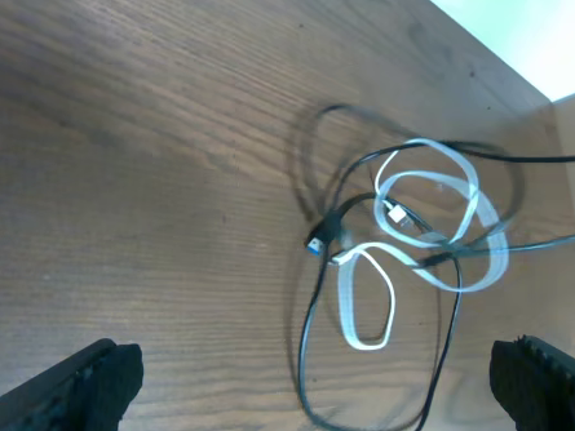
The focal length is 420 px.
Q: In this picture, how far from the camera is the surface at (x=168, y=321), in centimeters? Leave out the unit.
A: 27.1
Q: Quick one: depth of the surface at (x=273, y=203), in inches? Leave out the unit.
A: 13.6
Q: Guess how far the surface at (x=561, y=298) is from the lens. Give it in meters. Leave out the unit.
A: 0.689
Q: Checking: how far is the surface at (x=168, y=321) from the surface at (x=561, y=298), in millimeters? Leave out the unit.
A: 695
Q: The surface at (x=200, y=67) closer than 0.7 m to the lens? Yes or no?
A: Yes
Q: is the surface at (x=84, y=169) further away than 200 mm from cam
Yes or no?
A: Yes
